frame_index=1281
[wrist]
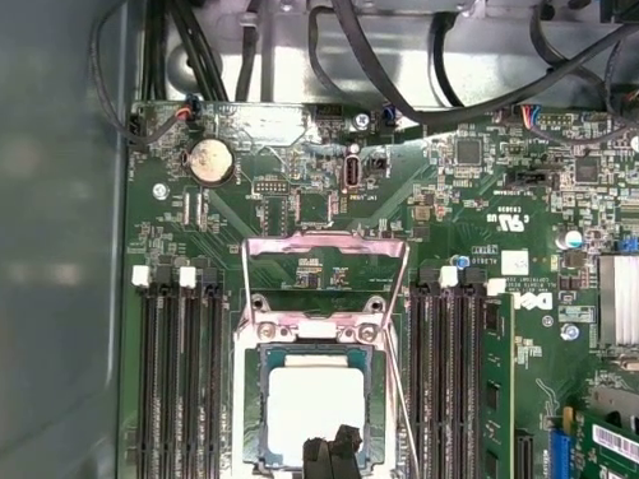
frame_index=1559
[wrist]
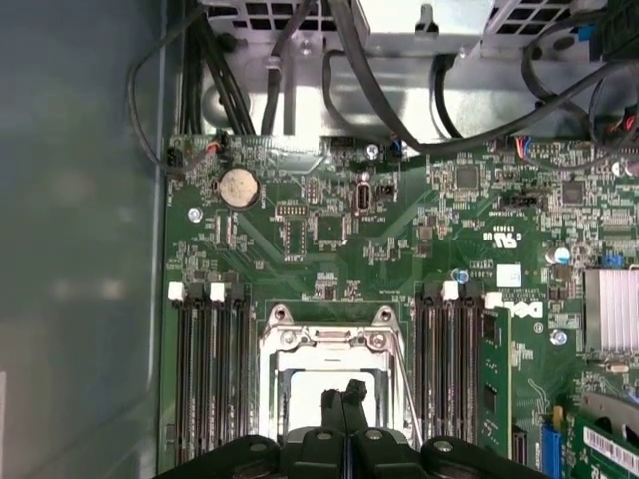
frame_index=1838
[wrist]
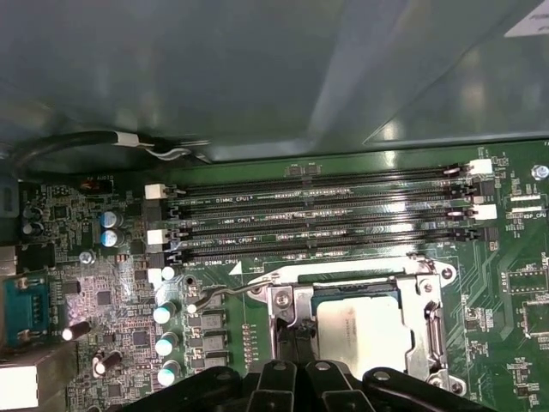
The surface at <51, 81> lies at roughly 8 cm from the camera.
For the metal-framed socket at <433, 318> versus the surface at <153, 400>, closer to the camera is the surface at <153, 400>.
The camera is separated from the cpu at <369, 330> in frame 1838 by 16 cm.
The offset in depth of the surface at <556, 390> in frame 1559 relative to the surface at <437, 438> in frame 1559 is 10 cm.
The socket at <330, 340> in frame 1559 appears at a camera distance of 21 cm.
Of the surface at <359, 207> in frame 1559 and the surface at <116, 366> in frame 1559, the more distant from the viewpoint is the surface at <359, 207> in frame 1559.
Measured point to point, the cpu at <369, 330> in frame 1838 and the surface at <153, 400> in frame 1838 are 10 cm apart.
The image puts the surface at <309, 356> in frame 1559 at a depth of 20 cm.
